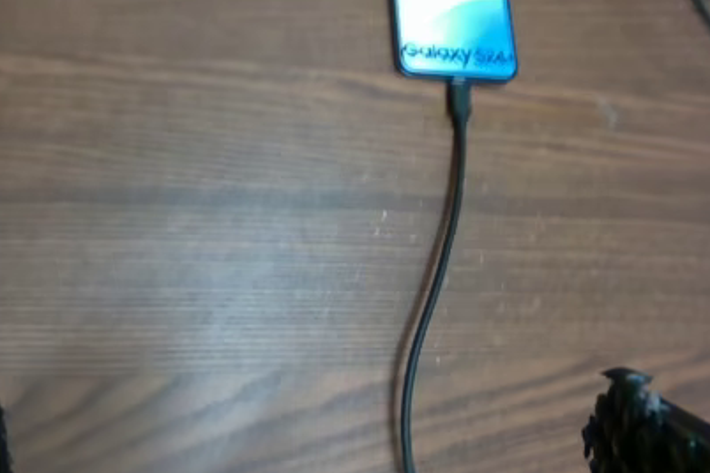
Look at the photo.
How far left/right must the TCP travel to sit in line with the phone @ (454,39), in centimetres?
10.1 cm to the right, approximately.
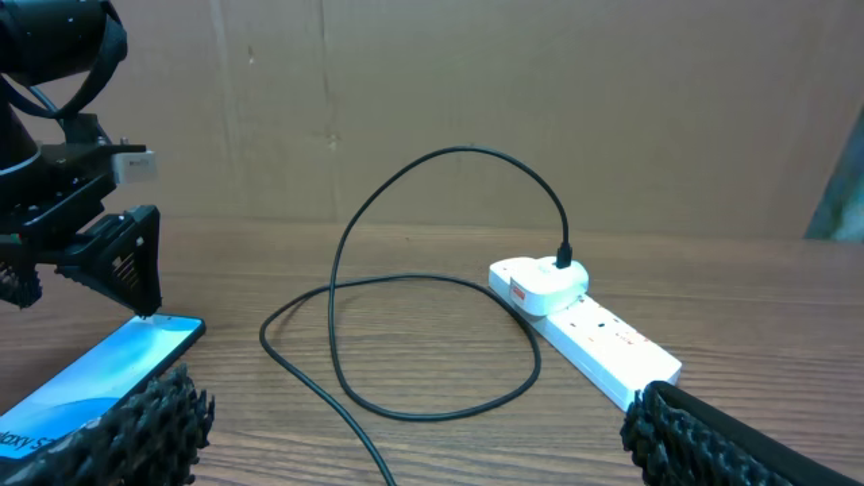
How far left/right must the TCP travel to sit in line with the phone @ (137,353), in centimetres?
24.9 cm to the left, approximately.
